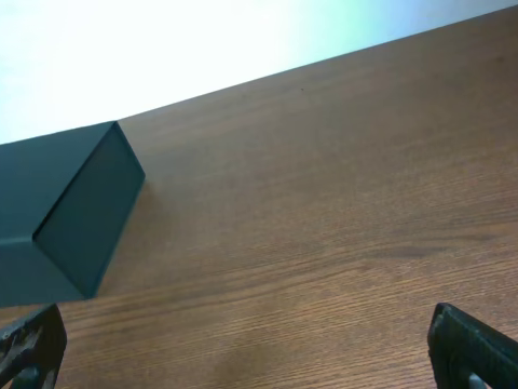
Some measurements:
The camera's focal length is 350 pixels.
Counting only the direction the gripper points, the box at (17, 217) is ahead of the jaw tips by 17.6 cm.
The side-to-side move that centers the gripper on the box at (17, 217) is 19.1 cm left.
